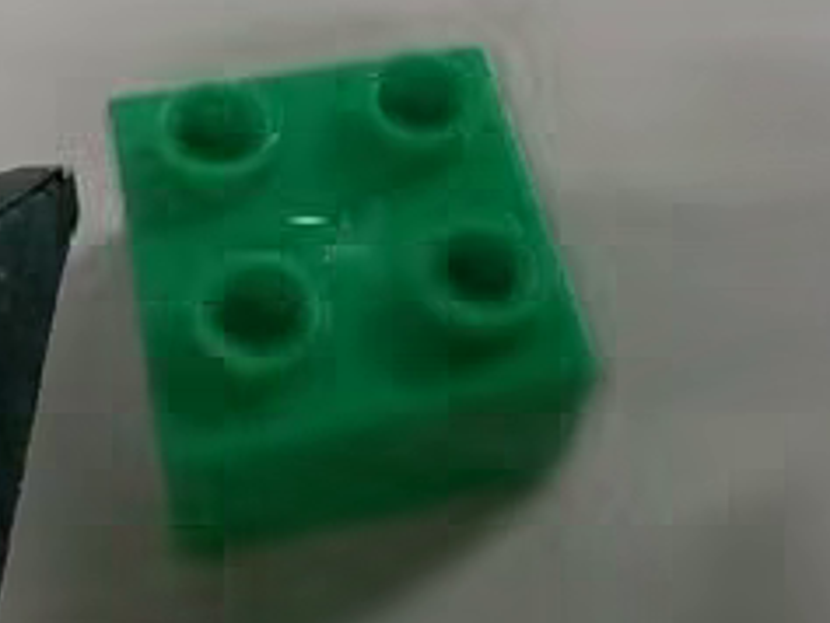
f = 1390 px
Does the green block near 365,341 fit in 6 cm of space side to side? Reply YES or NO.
YES
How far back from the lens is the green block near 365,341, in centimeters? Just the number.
10.4
